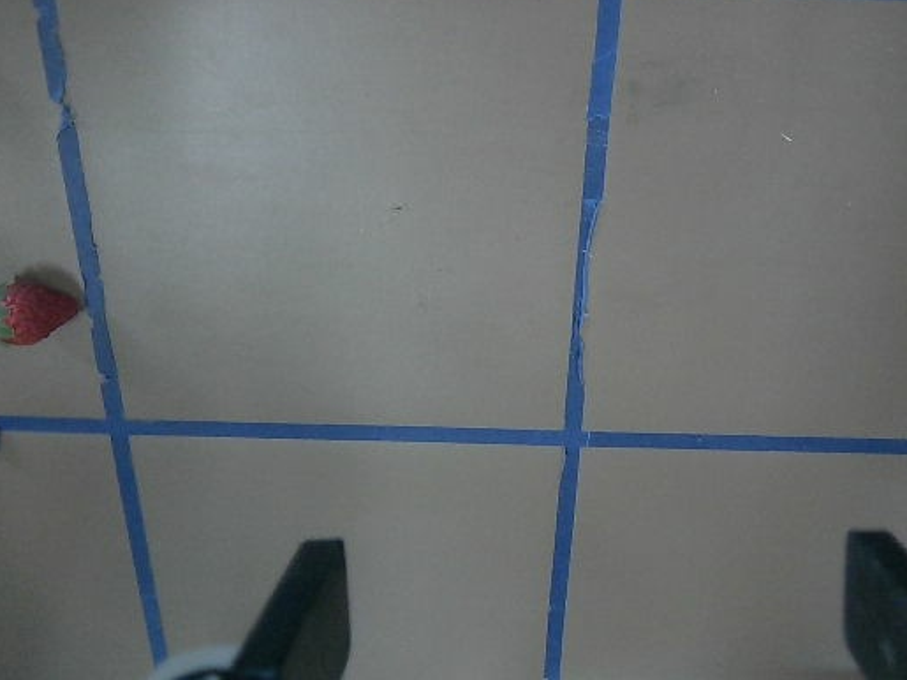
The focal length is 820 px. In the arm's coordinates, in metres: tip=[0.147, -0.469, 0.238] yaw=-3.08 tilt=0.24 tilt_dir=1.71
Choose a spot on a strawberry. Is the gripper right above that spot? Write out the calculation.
Strawberry: at (27, 310)
Where the gripper would land: (548, 212)
Offset right in the picture: about -0.244 m
Offset up in the picture: about -0.035 m
Picture right, in the arm's axes = (cos(yaw), sin(yaw)) = (cos(-3.08), sin(-3.08)) = (-0.998, -0.062)
Picture up, in the arm's axes = (-sin(yaw), cos(yaw)) = (0.062, -0.998)
Move = offset right * picture right + offset up * picture up = -0.244 * (-0.998, -0.062) + (-0.035) * (0.062, -0.998) = (0.241, 0.050) m
New position = tip + move = (0.147, -0.469) + (0.241, 0.050) = (0.388, -0.419) m
Distance to move = sqrt(0.241^2 + 0.050^2) = 0.246 m
Lined up (within 0.02 m)? 0.246 >= 0.02, so no
